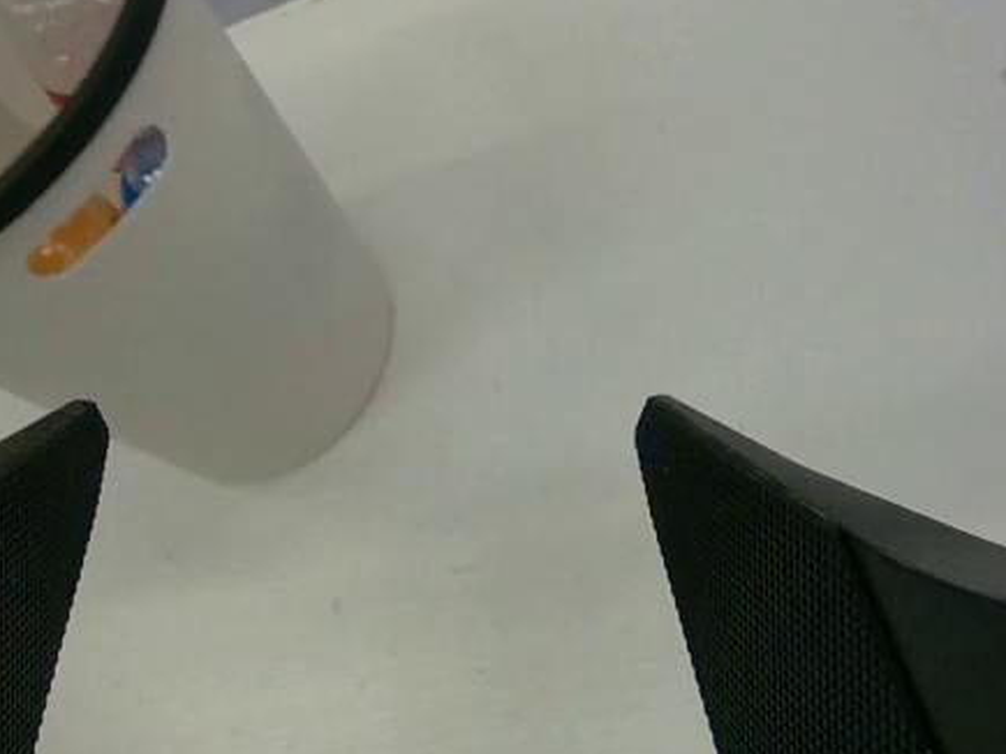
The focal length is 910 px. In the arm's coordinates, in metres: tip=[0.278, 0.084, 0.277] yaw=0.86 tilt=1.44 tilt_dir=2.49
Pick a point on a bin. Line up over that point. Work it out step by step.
Bin: at (202, 338)
Where the gripper would land: (653, 669)
Offset right in the image ≈ -0.132 m
Offset up in the image ≈ 0.109 m
Image right, in the arm's axes = (cos(yaw), sin(yaw)) = (cos(0.86), sin(0.86)) = (0.652, 0.758)
Image up, in the arm's axes = (-sin(yaw), cos(yaw)) = (-0.758, 0.652)
Move = offset right * image right + offset up * image up = -0.132 * (0.652, 0.758) + 0.109 * (-0.758, 0.652) = (-0.169, -0.029) m
Target = tip + move = (0.278, 0.084) + (-0.169, -0.029) = (0.109, 0.055) m
Length of the move = sqrt((-0.169)^2 + (-0.029)^2) = 0.171 m
Lined up already (within 0.02 m)? 0.171 >= 0.02, so no
